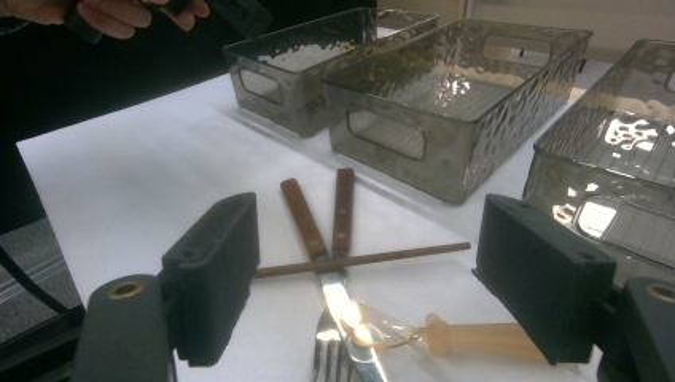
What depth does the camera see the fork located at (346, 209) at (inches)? roughly 10.9 inches
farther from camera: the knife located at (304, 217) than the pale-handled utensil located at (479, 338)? yes
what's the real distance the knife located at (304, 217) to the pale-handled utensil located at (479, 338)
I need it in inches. roughly 5.8 inches
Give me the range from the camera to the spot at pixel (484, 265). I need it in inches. roughly 4.2 inches
